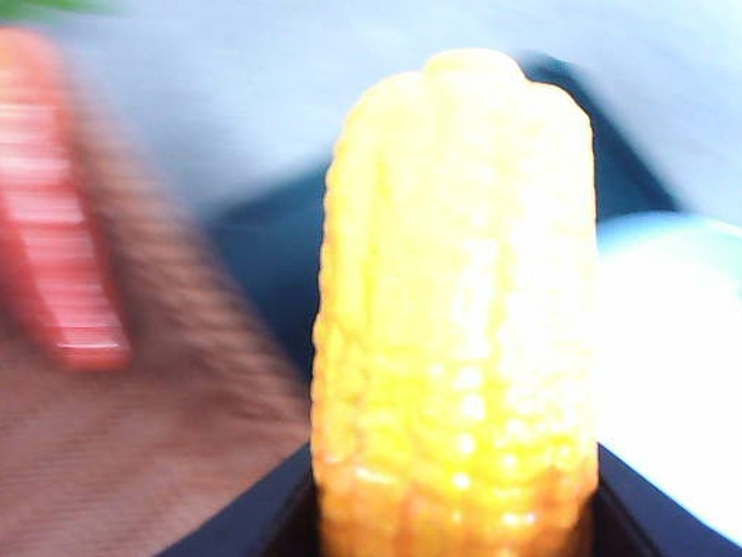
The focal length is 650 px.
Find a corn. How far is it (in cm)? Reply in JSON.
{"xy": [455, 359], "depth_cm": 8.5}
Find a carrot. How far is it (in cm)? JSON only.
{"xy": [46, 217], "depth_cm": 28.0}
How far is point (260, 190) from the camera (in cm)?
35.0
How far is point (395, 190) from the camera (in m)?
0.091
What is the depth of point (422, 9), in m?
0.443
